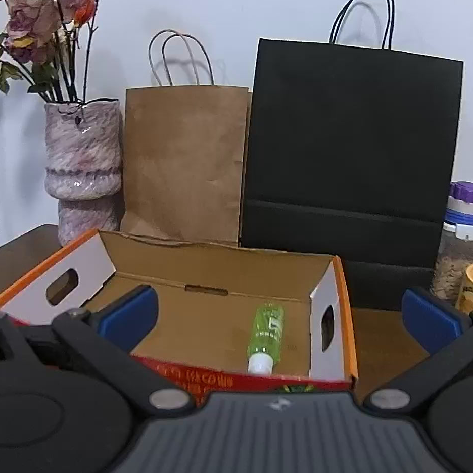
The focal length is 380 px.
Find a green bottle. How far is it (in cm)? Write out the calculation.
Location: (268, 326)
Edge pixels: (250, 337), (281, 340)
Size in the image = √((281 − 250)² + (340 − 337)²) = 31 px
Actual size ≈ 3.0 cm
Distance from the camera = focal length × actual size ÷ size in the image = 380 × 3.0 ÷ 31 = 36.8 cm
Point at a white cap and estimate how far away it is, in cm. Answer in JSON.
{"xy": [262, 363], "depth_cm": 30.1}
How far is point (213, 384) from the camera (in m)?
0.250
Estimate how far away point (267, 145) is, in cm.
45.2
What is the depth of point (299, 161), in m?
0.451
